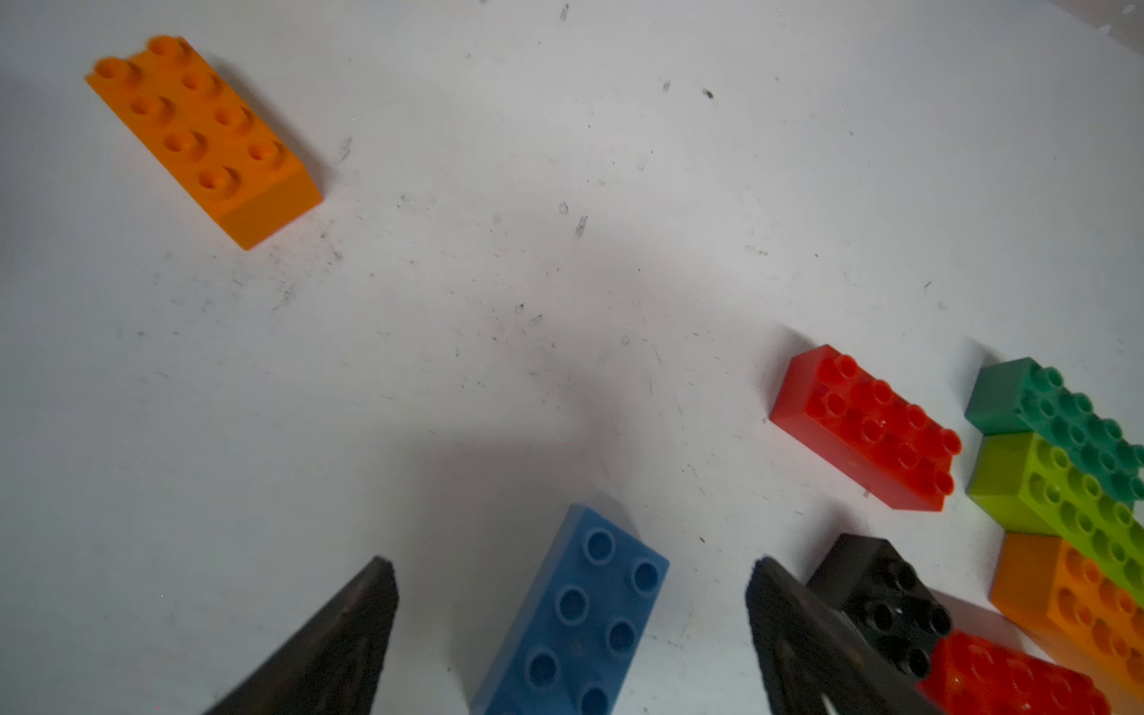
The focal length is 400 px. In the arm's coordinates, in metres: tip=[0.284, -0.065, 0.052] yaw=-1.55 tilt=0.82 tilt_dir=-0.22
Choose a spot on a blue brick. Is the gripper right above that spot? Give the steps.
Blue brick: pixel (557, 671)
Spot straight below the gripper: (551, 562)
Gap right in the picture ≈ 0.002 m
Gap up in the picture ≈ -0.024 m
Picture right, in the arm's axes = (cos(yaw), sin(yaw)) = (cos(-1.55), sin(-1.55)) = (0.021, -1.000)
Picture up, in the arm's axes = (-sin(yaw), cos(yaw)) = (1.000, 0.021)
Move = gap right * picture right + gap up * picture up = 0.002 * (0.021, -1.000) + (-0.024) * (1.000, 0.021) = (-0.024, -0.003) m
Goal = tip + move = (0.284, -0.065) + (-0.024, -0.003) = (0.260, -0.068) m
Distance to move = sqrt((-0.024)^2 + (-0.003)^2) = 0.024 m
Lined up (within 0.02 m)? 0.024 >= 0.02, so no
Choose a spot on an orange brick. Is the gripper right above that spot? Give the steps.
Orange brick: pixel (185, 112)
Spot straight below the gripper: (551, 562)
Gap right in the picture ≈ -0.120 m
Gap up in the picture ≈ 0.128 m
Picture right, in the arm's axes = (cos(yaw), sin(yaw)) = (cos(-1.55), sin(-1.55)) = (0.021, -1.000)
Picture up, in the arm's axes = (-sin(yaw), cos(yaw)) = (1.000, 0.021)
Move = gap right * picture right + gap up * picture up = -0.120 * (0.021, -1.000) + 0.128 * (1.000, 0.021) = (0.125, 0.123) m
Goal = tip + move = (0.284, -0.065) + (0.125, 0.123) = (0.409, 0.058) m
Distance to move = sqrt(0.125^2 + 0.123^2) = 0.175 m
Lined up (within 0.02 m)? 0.175 >= 0.02, so no
